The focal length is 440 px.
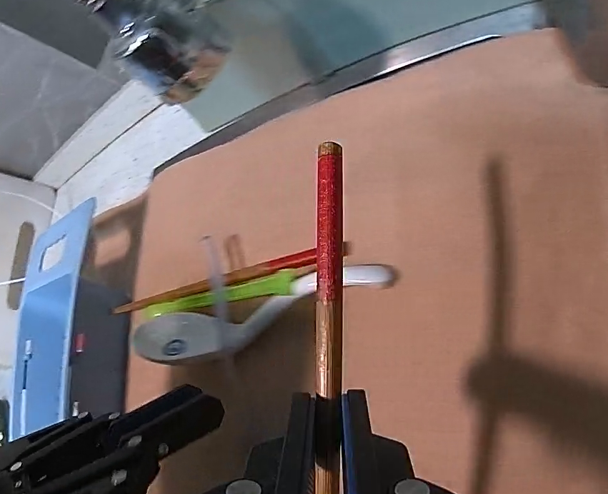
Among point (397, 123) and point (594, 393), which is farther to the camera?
point (397, 123)

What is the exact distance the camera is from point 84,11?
424 mm

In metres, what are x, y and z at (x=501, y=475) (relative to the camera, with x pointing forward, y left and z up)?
(0.141, -0.077, -0.088)

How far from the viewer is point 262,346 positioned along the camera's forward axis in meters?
0.236

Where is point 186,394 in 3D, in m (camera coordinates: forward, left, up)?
(0.216, 0.063, -0.076)

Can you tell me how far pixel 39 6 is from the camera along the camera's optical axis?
14.77 inches

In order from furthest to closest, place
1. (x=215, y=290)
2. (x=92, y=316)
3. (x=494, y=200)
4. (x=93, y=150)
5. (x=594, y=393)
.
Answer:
(x=93, y=150), (x=92, y=316), (x=215, y=290), (x=494, y=200), (x=594, y=393)

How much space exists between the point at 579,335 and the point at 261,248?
0.178 meters

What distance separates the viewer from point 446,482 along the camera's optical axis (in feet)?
0.505

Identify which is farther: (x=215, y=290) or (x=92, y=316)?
(x=92, y=316)

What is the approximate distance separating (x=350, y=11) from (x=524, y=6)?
0.115m

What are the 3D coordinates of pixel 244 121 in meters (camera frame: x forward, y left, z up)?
(0.360, 0.050, 0.106)

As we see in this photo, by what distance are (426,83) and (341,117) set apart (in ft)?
0.176

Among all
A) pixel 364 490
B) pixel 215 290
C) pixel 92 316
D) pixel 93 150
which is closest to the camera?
pixel 364 490

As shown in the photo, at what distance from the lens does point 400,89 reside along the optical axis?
22.7 cm

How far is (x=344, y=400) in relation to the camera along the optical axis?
116 millimetres

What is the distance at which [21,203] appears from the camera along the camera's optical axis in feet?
1.943

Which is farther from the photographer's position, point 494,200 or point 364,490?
point 494,200

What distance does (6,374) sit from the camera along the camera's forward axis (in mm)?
610

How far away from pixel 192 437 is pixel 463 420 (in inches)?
4.96

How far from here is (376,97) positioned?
0.773 feet

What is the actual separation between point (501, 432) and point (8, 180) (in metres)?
0.723
